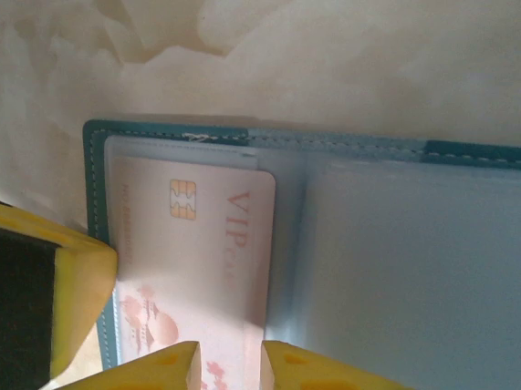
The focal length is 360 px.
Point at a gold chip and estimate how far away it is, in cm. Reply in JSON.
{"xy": [182, 200], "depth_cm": 10.6}
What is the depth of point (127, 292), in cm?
12.5
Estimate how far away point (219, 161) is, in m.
0.099
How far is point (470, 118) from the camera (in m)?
0.078
